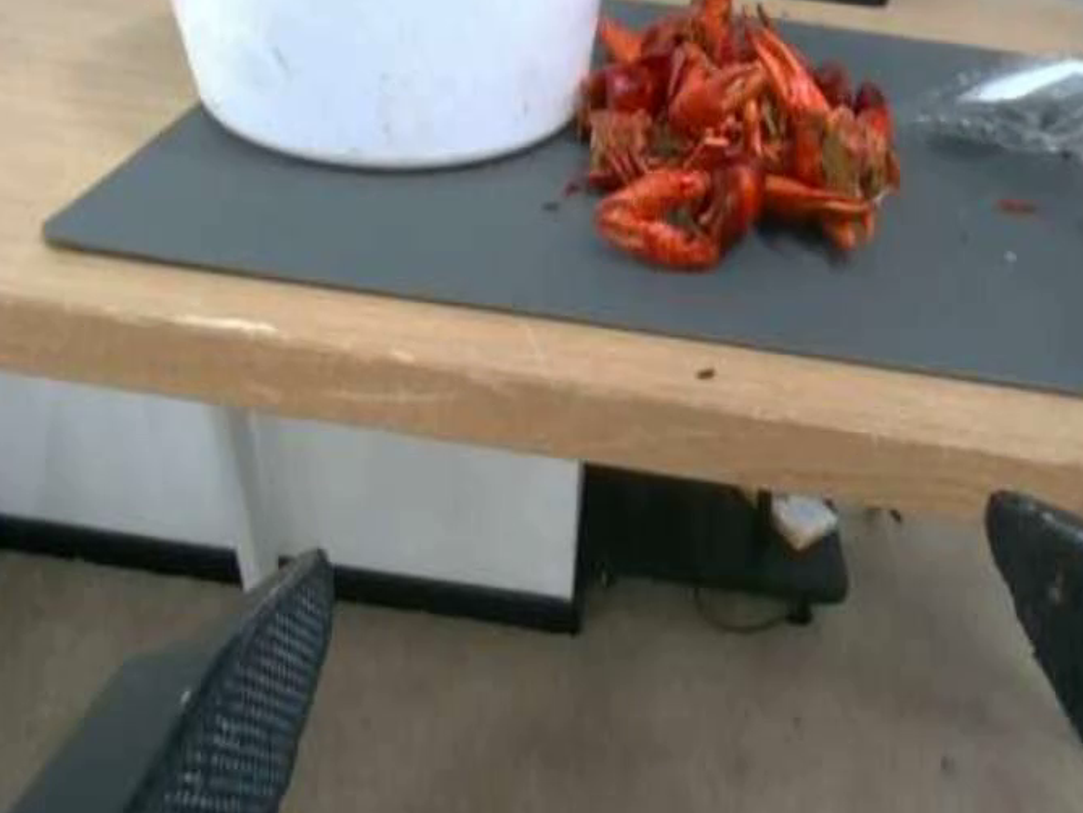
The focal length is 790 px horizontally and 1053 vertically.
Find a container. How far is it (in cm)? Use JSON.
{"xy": [371, 28], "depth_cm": 29.4}
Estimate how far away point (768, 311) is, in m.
0.274
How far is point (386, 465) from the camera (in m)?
1.134
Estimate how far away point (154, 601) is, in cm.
120.9
